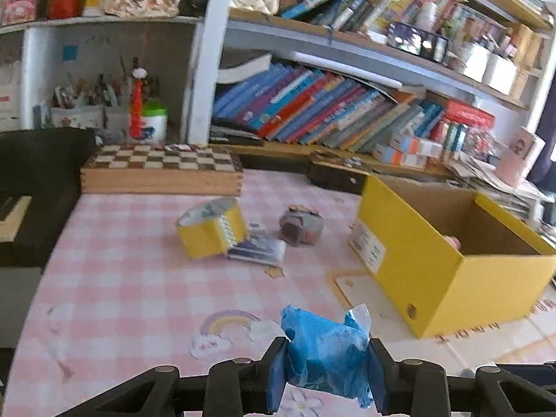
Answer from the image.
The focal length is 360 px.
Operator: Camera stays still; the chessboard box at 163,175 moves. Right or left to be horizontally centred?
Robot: right
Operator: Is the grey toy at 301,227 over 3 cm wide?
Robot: yes
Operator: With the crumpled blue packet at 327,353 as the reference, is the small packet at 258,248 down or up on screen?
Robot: up
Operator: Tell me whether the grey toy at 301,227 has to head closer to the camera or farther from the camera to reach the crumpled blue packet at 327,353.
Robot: closer
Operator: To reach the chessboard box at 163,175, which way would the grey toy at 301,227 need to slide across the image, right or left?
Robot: left
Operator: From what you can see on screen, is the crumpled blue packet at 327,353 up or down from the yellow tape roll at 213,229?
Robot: down
